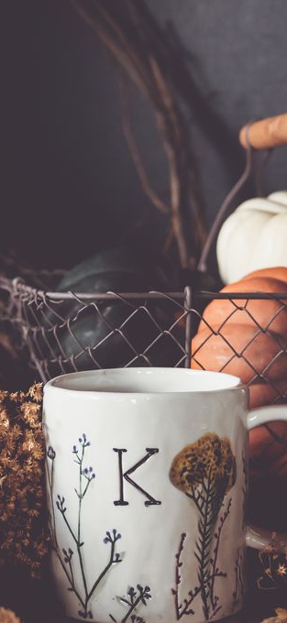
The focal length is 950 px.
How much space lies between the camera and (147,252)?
894 mm

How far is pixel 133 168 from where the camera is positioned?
1224 millimetres

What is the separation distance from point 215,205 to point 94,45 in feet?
0.85

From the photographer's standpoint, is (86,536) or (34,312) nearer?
(86,536)

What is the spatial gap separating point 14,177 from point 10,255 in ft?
0.42

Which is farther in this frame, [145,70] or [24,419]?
[145,70]

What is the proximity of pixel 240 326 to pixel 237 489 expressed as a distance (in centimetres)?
17

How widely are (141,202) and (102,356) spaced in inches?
19.1

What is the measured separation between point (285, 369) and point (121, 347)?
14 centimetres

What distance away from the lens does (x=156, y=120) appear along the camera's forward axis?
1198 millimetres

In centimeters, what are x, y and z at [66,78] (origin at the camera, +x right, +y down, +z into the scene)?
(-10, -30, 123)

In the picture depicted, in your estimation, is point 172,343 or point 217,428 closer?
point 217,428

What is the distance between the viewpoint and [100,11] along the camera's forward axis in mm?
1183

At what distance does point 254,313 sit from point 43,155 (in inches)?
23.3

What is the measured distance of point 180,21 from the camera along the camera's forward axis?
121 centimetres

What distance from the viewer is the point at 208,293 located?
27.1 inches

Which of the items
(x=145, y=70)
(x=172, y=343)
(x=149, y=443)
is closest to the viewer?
(x=149, y=443)

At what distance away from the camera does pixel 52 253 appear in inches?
48.0

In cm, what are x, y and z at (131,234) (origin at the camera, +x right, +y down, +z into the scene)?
(-2, -10, 122)

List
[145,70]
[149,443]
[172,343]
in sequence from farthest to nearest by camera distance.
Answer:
[145,70], [172,343], [149,443]

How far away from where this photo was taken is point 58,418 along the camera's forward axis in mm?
568

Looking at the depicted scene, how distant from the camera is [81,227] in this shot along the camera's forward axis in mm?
1220

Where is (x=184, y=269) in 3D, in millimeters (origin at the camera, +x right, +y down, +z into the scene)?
(38, -39, 884)
